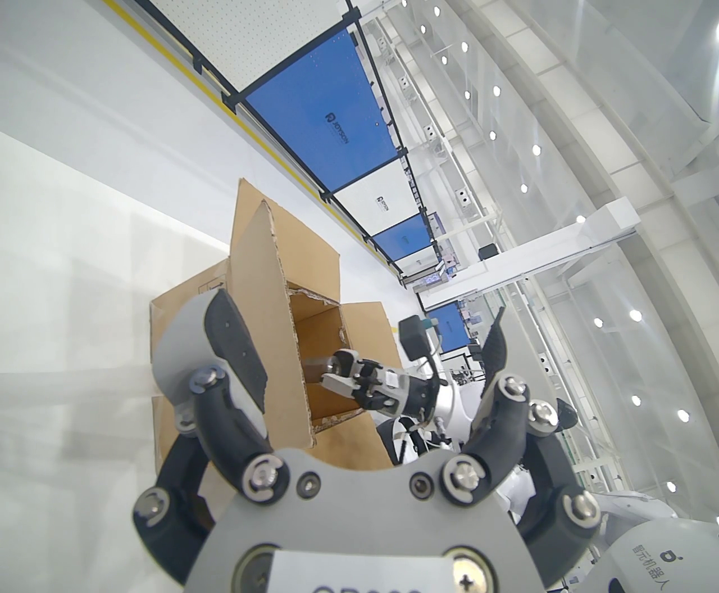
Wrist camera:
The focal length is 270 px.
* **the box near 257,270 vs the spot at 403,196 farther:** The spot at 403,196
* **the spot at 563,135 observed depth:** 6.87 m
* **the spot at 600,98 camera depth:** 6.27 m
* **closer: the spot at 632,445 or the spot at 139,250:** The spot at 139,250
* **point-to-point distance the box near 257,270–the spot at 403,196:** 3.79 m
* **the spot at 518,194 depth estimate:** 8.16 m
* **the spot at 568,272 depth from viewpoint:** 8.12 m
